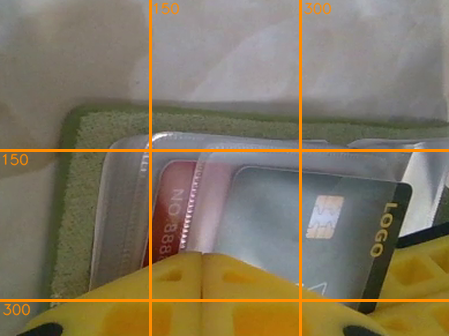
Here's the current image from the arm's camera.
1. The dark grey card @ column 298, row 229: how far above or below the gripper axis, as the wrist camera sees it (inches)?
up: 0.1
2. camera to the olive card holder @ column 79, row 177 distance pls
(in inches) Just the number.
3.1
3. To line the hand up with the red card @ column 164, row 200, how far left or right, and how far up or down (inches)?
left: 0.3 and up: 0.7
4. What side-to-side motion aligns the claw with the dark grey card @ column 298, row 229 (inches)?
right: 0.9
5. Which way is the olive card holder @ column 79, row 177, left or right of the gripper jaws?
left
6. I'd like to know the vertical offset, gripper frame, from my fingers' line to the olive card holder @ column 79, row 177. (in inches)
up: 1.0
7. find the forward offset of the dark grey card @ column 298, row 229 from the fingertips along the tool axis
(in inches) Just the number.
0.5
